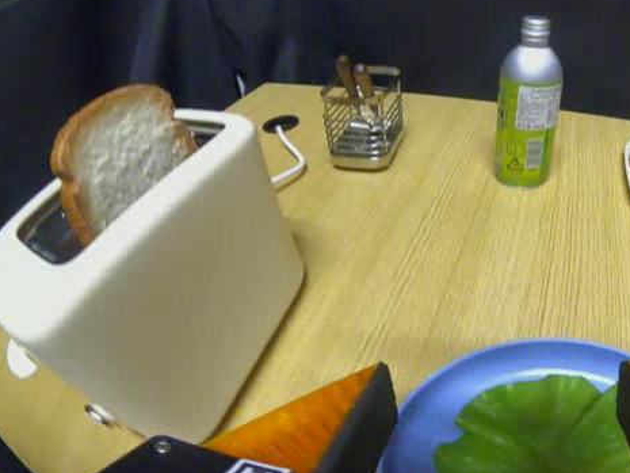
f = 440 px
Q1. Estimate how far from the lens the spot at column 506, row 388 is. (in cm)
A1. ~24.3 centimetres

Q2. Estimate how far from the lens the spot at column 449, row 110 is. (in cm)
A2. ~62.5 centimetres

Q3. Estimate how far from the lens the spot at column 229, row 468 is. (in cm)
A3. ~8.8 centimetres

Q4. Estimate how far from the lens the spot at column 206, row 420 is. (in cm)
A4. ~27.4 centimetres

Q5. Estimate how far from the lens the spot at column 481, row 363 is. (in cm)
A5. ~26.0 centimetres

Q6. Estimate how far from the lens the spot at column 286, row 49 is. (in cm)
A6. ~95.8 centimetres

